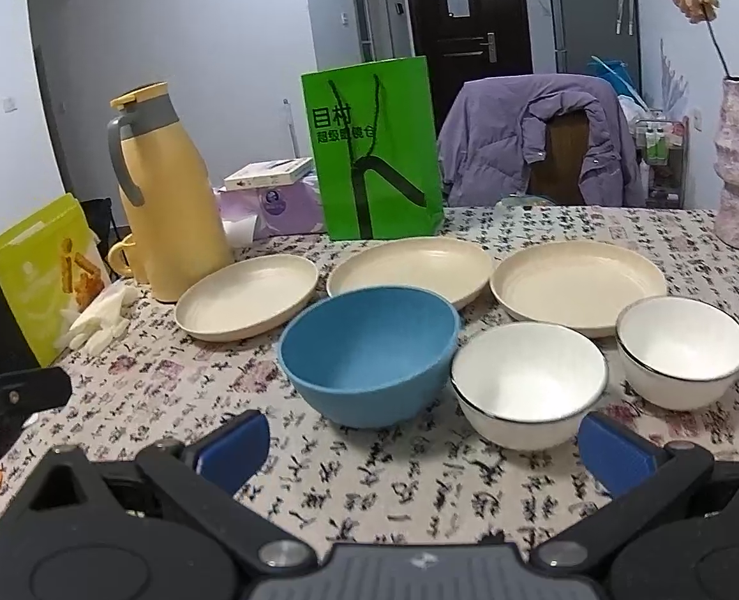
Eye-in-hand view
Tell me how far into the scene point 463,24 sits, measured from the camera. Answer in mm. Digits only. 4137
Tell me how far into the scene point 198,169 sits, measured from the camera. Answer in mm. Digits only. 628
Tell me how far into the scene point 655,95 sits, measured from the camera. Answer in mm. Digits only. 2092
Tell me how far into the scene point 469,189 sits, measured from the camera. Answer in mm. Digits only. 1263
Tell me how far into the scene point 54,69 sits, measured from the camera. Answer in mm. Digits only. 3243
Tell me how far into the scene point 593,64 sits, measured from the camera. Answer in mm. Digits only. 2206
